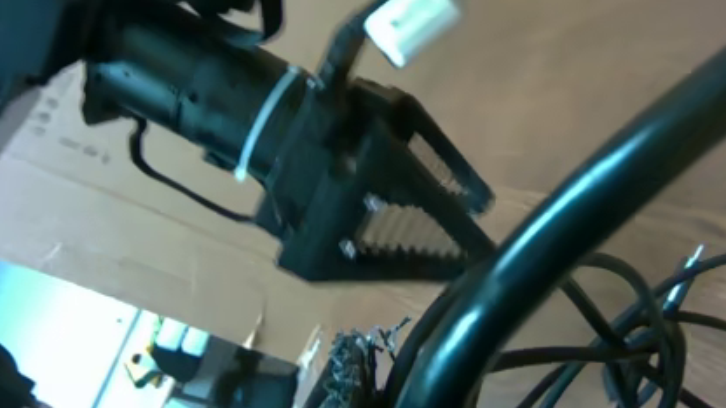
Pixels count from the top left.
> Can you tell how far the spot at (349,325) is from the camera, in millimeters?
907
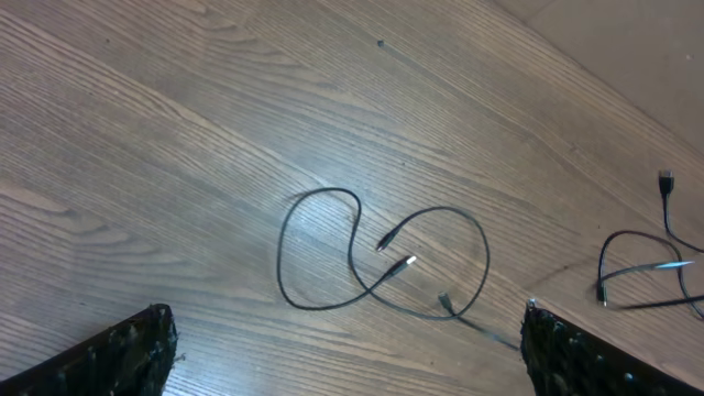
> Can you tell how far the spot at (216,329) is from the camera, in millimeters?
424
